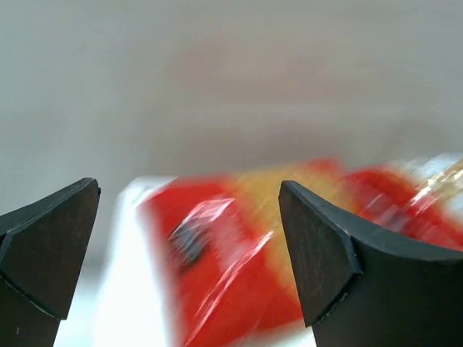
How far do I need to slide sideways to line up with the red pasta bag at (222, 299)?
(1) right by 2.5 cm
(2) left by 2.5 cm
Answer:
1
How much distance separates the camera from the red pasta bag at (222, 299)?
(1) 99.7 cm
(2) 50.7 cm
(3) 25.8 cm
Answer:
3
